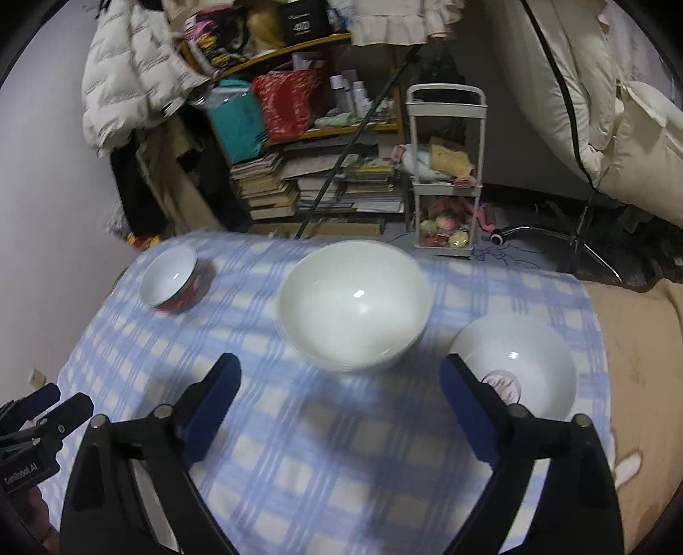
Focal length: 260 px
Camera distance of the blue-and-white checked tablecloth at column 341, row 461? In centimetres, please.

Roughly 18.1 centimetres.

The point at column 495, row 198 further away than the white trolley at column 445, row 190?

Yes.

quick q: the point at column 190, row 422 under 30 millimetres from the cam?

No.

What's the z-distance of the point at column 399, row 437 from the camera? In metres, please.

Roughly 0.185 metres.

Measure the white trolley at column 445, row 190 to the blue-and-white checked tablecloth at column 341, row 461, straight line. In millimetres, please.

Roughly 684 millimetres.

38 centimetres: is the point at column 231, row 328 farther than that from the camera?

No.

